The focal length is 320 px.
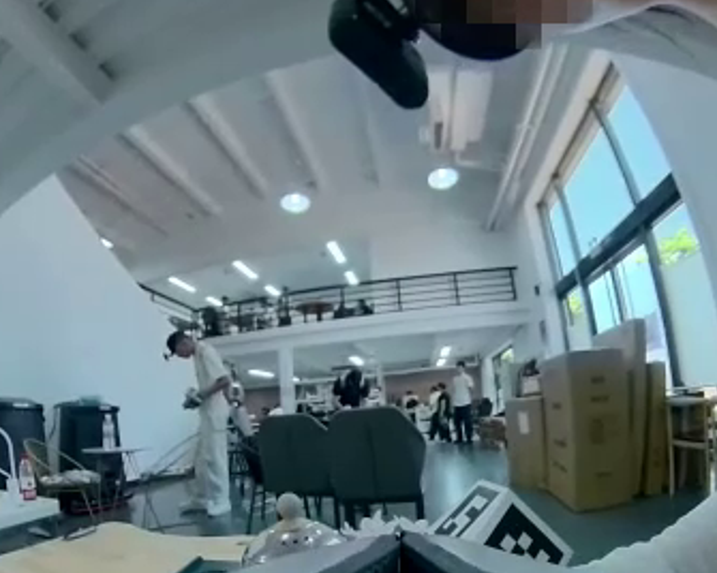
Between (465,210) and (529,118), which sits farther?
(465,210)

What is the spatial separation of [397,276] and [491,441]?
3.51 meters

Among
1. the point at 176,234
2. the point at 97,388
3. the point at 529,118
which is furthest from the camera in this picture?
the point at 176,234

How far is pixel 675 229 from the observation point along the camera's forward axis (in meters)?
2.61

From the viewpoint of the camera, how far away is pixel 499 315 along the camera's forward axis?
5743 millimetres

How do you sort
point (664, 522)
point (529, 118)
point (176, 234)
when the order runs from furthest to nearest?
point (176, 234) > point (529, 118) > point (664, 522)

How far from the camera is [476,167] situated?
19.264 feet

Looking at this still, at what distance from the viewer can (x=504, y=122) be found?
502.9 centimetres

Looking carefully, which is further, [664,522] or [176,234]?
[176,234]

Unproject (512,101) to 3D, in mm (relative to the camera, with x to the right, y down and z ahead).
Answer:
(2263, -2974, 4630)

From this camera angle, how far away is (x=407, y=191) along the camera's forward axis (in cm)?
681.3

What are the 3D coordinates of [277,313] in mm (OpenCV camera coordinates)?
(-1681, 516, 6672)

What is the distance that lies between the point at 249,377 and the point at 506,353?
5186 mm

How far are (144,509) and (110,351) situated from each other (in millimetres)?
1884

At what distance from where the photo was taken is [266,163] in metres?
6.49

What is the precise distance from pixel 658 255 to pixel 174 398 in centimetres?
659.5

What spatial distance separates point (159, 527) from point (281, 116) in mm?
5934

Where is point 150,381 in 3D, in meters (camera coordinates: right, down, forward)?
(-2.817, 1.136, 3.867)

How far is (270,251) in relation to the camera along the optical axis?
6.95m

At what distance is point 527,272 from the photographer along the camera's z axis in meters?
5.82

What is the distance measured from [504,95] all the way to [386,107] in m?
1.77

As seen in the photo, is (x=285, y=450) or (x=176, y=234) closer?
(x=285, y=450)

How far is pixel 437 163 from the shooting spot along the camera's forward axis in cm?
607.4
